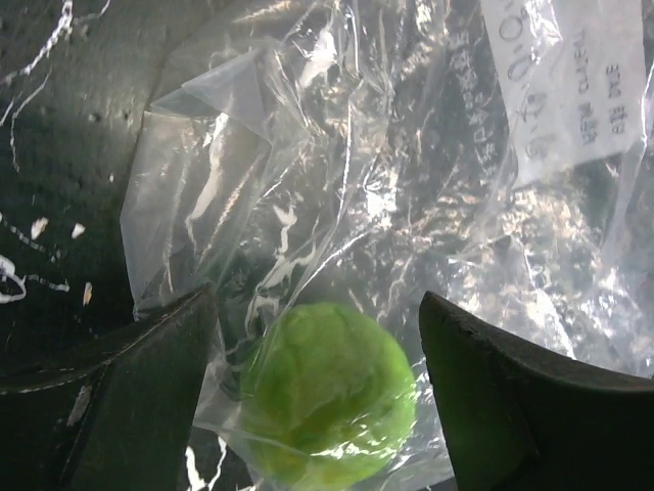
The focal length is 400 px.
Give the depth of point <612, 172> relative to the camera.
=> Approx. 31.0 cm
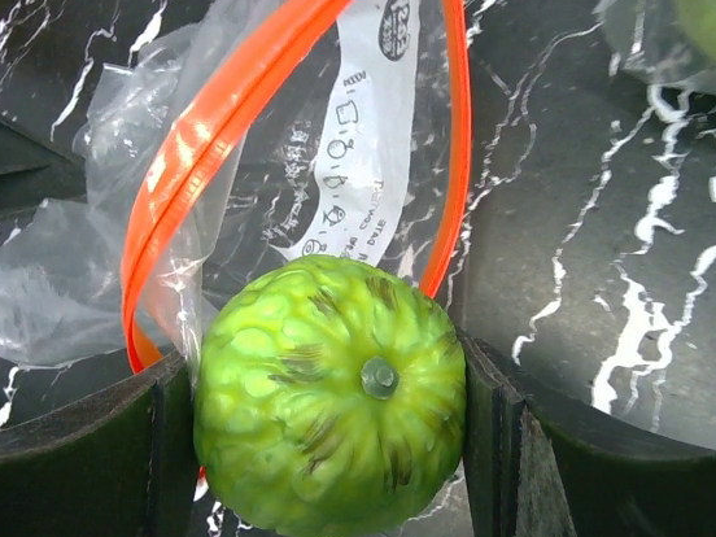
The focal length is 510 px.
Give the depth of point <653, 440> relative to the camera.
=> Approx. 7.1 cm
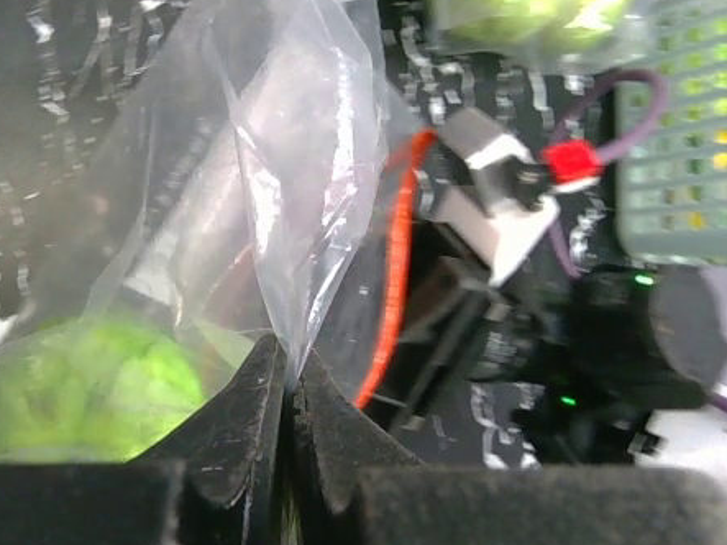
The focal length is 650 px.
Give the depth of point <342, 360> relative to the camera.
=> Approx. 30.7 cm
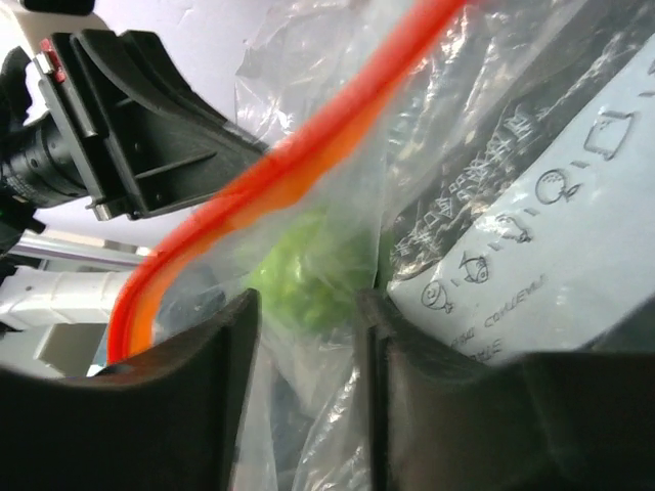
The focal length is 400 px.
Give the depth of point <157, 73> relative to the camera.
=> Approx. 22.6 cm
